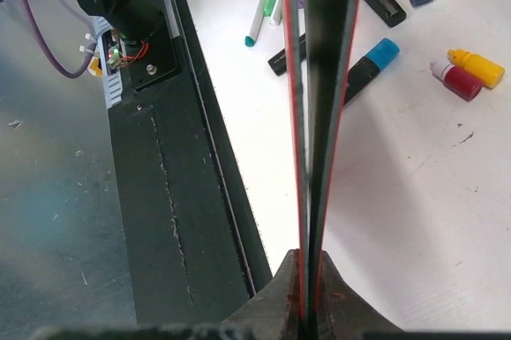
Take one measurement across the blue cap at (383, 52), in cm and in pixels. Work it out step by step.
True size ≈ 3.2 cm
Opposite edges: (373, 63), (393, 43)
Size in pixels = √((393 - 373)² + (63 - 43)²) = 28 px
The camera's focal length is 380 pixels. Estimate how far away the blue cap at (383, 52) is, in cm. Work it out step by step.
Distance from the camera = focal length · true size / size in pixels = 380 · 3.2 / 28 = 43.4 cm
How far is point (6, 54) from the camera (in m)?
0.619
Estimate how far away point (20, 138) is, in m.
0.549
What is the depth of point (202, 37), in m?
0.516
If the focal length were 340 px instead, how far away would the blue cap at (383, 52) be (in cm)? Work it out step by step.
Distance from the camera = focal length · true size / size in pixels = 340 · 3.2 / 28 = 38.9 cm
